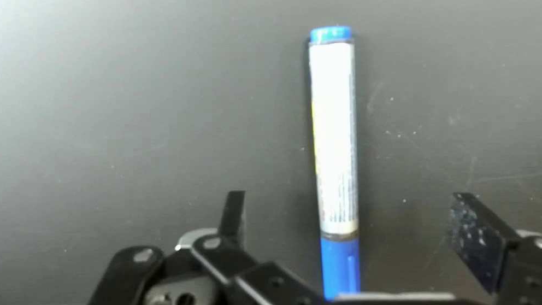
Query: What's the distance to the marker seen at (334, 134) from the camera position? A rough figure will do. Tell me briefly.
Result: In this image, the depth of the marker seen at (334, 134) is roughly 18 centimeters.
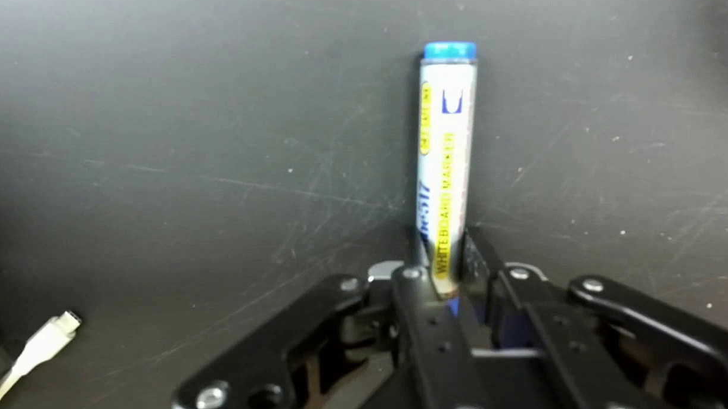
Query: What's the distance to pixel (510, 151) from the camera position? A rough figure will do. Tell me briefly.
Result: In this image, the depth of pixel (510, 151) is roughly 17 centimeters.
